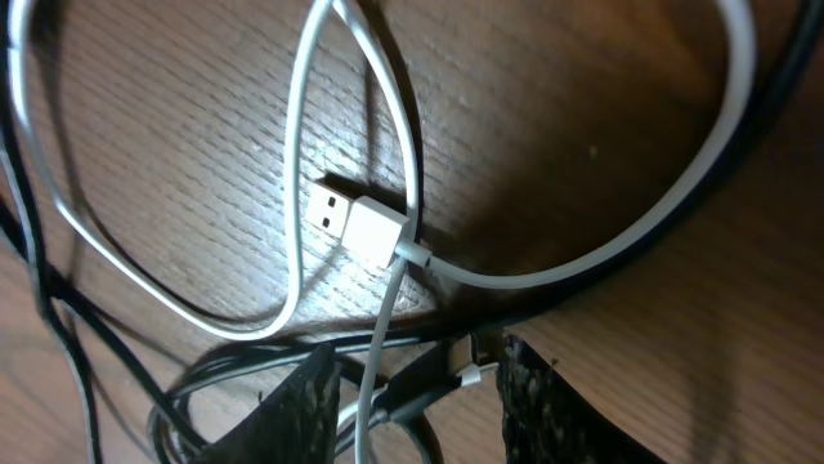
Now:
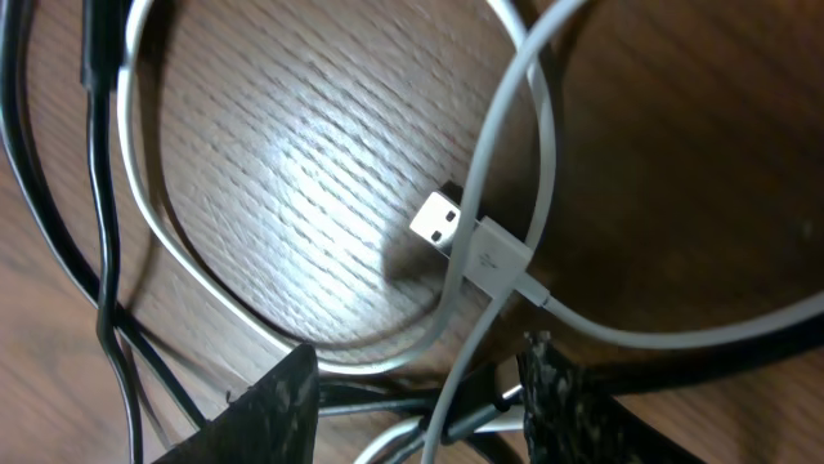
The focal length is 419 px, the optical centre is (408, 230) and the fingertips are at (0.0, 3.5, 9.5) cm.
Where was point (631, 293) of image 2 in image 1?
[498, 238]
